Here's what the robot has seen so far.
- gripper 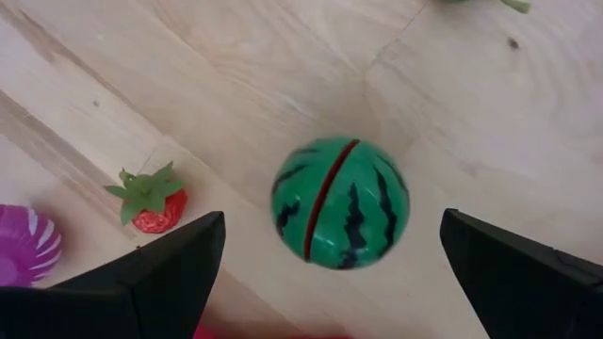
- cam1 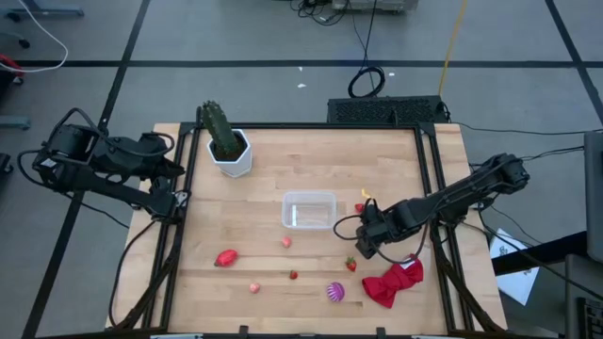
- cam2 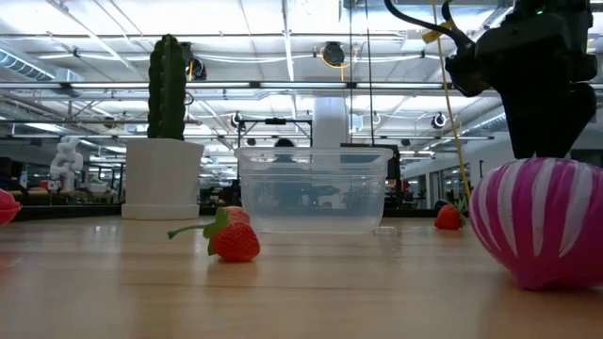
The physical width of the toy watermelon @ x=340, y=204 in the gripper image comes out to 5.9 centimetres.
